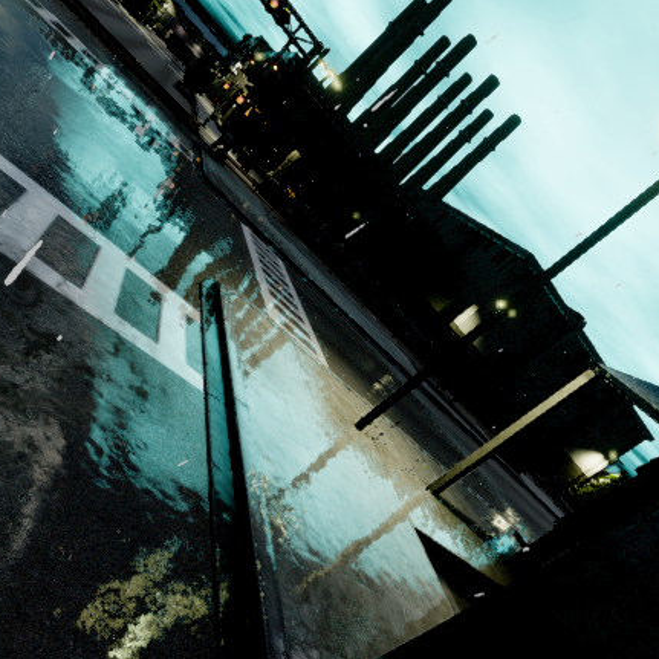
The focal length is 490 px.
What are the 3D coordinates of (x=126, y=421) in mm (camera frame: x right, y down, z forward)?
(-2451, 1105, 5594)

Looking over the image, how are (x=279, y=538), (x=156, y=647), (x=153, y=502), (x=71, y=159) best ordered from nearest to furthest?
(x=156, y=647)
(x=153, y=502)
(x=279, y=538)
(x=71, y=159)

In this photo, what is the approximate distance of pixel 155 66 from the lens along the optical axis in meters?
48.2

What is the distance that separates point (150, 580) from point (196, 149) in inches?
1085

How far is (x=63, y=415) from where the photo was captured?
4823 millimetres

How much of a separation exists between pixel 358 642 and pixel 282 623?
4.76 ft

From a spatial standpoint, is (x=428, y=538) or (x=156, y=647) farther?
(x=428, y=538)

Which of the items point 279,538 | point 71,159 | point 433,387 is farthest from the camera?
point 433,387

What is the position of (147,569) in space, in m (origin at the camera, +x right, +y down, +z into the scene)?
(-1.71, 2.24, 4.31)

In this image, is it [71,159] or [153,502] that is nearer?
[153,502]

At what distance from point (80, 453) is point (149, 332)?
3.27 meters

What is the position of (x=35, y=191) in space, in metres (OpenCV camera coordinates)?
(-4.99, -2.32, 7.95)

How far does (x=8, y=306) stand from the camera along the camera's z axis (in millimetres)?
5323

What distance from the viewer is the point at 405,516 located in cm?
1066

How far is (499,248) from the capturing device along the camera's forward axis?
61547mm

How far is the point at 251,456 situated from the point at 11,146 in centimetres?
707

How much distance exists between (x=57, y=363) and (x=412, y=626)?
6.22 meters

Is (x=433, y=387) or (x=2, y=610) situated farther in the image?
(x=433, y=387)

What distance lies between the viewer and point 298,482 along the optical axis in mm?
7566

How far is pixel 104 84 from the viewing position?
1985 cm

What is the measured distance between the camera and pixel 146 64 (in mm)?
41375

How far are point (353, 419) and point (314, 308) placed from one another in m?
9.75

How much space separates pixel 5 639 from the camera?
2.95m
